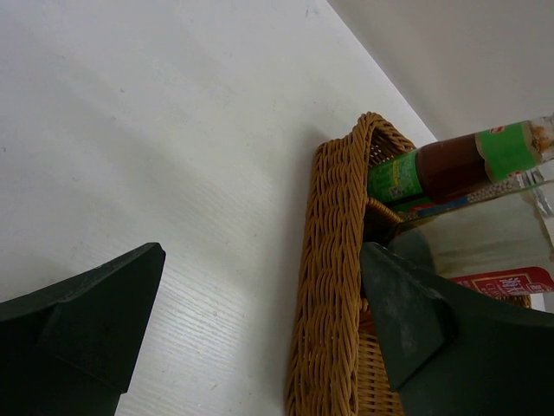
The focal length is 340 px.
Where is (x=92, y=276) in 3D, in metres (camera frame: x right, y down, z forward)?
(-0.054, 0.019, 0.102)

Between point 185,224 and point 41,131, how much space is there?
0.099m

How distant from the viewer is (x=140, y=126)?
9.03 inches

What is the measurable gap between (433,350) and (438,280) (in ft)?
0.072

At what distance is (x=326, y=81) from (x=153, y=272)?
1.101 feet

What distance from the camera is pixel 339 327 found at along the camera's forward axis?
0.743ft

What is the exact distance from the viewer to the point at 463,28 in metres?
0.469

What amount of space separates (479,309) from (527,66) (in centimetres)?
57.1

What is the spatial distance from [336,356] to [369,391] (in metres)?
0.107

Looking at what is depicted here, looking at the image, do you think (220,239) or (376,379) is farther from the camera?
(376,379)

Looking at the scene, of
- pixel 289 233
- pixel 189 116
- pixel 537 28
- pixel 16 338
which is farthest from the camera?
pixel 537 28

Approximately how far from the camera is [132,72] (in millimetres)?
236

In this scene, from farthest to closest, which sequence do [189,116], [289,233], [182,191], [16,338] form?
1. [289,233]
2. [189,116]
3. [182,191]
4. [16,338]

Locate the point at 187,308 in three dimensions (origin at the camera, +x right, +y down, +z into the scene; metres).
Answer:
(-0.053, 0.062, 0.216)

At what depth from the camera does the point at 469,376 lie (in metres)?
0.068

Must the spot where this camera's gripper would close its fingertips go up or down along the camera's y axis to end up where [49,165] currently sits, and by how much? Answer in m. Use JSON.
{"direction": "up", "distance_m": 0.043}

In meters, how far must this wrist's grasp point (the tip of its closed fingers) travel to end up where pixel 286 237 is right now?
0.141

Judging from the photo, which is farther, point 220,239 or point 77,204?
point 220,239

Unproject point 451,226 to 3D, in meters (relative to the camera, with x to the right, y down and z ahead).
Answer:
(0.127, 0.010, 0.235)

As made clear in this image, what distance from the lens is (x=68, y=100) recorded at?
20.3cm

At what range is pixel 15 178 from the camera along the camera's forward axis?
175 mm

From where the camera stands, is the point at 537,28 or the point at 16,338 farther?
the point at 537,28

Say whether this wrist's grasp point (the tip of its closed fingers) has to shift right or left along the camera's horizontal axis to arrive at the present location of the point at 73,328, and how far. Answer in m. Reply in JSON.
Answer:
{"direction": "left", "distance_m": 0.045}

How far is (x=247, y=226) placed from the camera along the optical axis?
26.5 cm

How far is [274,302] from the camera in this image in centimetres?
26.2

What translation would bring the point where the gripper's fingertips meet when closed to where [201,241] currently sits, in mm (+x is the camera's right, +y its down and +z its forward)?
(-44, 3, 86)

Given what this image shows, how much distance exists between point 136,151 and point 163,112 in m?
0.040
